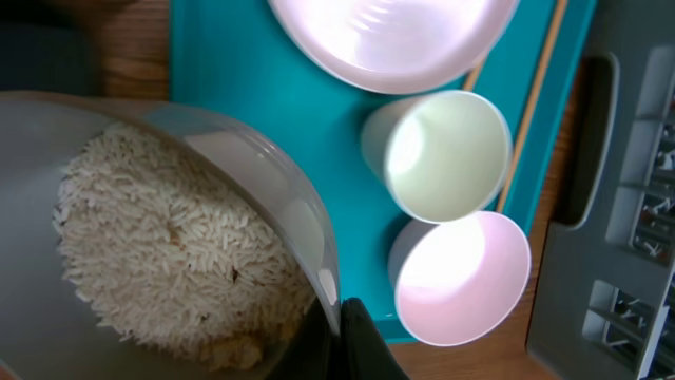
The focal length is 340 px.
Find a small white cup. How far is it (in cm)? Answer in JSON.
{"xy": [437, 148], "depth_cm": 25.7}
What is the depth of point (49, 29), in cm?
20.0
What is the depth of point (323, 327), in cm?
7.3
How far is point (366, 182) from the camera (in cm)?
27.7
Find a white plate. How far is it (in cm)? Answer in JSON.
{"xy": [397, 46], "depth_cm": 25.0}
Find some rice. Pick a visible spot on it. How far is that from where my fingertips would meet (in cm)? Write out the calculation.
Where the fingertips would meet: pixel (335, 312), depth ≈ 9.5 cm
Rice: pixel (186, 274), depth ≈ 13.1 cm
Ahead = object depth - fingertip depth = 13.1 - 9.5 = 3.6 cm
Right of the fingertips ≈ -5.8 cm
Down from the fingertips ≈ -0.2 cm
Distance = sqrt(ahead^2 + right^2 + down^2) = sqrt(3.6^2 + (-5.8)^2 + (-0.2)^2) = 6.8 cm
